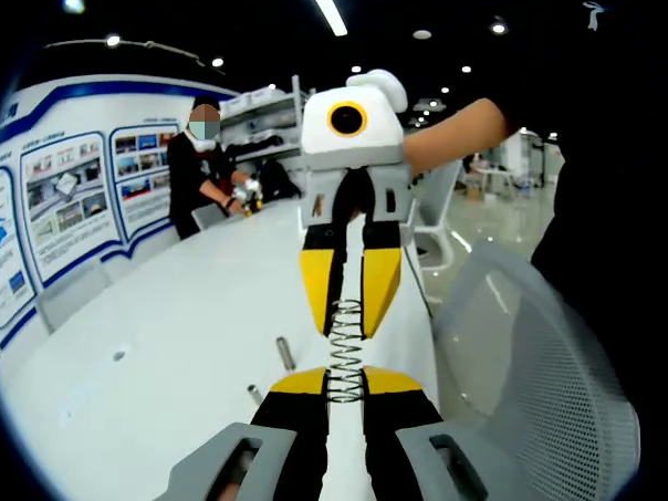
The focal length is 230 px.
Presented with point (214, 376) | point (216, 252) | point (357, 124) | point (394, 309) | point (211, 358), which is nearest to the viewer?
point (357, 124)

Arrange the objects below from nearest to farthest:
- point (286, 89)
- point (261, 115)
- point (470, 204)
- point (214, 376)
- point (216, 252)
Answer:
point (214, 376)
point (216, 252)
point (261, 115)
point (286, 89)
point (470, 204)

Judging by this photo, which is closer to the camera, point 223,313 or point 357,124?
point 357,124

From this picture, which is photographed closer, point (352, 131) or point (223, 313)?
point (352, 131)

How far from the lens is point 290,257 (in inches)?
27.80

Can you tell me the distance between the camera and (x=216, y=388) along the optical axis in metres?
0.269

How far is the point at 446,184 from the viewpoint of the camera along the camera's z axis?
1.068 m

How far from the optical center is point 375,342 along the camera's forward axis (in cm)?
34.0

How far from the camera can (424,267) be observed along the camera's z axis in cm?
109.3

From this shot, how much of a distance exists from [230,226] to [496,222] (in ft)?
10.994

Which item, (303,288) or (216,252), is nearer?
(303,288)

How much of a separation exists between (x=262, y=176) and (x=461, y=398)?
8.091 ft

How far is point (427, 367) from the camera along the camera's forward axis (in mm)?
276

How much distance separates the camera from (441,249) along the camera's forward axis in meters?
1.127

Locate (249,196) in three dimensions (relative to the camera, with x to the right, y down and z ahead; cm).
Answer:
(-57.3, -37.0, 149.4)

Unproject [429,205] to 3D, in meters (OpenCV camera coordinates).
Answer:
(0.544, -0.262, 1.245)

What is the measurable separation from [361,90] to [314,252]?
0.383ft

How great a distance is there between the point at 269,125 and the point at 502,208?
4271 millimetres

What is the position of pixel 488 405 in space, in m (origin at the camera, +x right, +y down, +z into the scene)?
(0.184, 0.183, 0.189)

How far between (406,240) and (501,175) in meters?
5.596

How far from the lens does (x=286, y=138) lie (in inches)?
93.97

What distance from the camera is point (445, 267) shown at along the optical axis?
3.508 ft

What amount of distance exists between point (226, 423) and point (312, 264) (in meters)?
0.260
